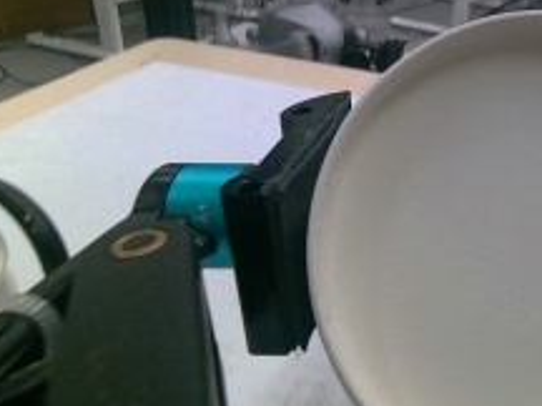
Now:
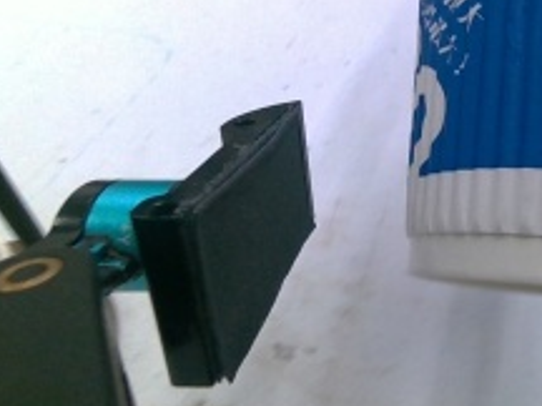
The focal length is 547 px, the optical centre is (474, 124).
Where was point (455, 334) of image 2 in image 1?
out of view
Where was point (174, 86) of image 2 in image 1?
hidden
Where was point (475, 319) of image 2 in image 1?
out of view
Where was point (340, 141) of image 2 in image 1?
hidden
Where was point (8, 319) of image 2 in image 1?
on the gripper
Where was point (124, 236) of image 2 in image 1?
on the gripper
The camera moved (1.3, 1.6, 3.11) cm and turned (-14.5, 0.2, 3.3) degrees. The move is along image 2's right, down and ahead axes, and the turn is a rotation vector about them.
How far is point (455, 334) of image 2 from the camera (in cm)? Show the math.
Same point in image 1: out of view, so can't triangulate
Depth ≈ 21.5 cm
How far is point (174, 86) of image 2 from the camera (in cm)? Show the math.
Same point in image 1: hidden, so can't triangulate
Depth ≈ 31.7 cm
